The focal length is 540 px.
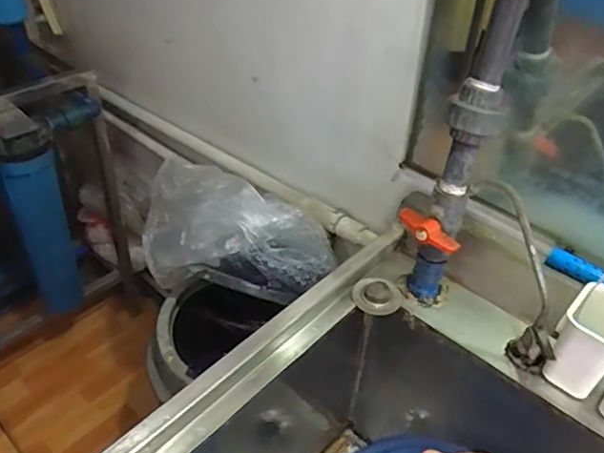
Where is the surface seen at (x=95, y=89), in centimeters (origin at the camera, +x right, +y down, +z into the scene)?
(-51.0, -34.0, 132.8)

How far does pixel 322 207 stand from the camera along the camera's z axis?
1.09 m

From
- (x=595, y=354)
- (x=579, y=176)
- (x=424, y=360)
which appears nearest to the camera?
(x=595, y=354)

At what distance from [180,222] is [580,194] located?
2.218ft

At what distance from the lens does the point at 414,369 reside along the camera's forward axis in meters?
1.02

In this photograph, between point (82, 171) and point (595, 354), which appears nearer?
point (595, 354)

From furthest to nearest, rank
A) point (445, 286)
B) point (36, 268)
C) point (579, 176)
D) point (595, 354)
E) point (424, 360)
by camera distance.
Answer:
point (36, 268)
point (424, 360)
point (445, 286)
point (579, 176)
point (595, 354)

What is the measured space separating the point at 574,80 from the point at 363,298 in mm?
957

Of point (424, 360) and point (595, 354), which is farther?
point (424, 360)

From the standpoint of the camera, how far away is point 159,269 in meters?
1.02

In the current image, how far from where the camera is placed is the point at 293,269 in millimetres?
940

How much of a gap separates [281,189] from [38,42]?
852 millimetres

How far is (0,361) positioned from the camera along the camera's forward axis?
1.72 m

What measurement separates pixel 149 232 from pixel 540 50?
2.565 feet

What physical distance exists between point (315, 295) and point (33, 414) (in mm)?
1283

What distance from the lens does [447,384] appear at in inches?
39.97

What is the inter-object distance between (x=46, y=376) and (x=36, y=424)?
0.15 metres

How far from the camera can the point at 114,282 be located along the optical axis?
1805mm

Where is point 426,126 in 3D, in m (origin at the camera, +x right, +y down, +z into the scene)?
(0.194, -0.155, 0.831)

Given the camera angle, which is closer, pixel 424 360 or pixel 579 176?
pixel 579 176

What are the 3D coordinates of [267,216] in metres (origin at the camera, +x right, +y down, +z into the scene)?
(-0.060, -0.018, 0.946)

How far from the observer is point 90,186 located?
1.63m

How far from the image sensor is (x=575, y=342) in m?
0.62
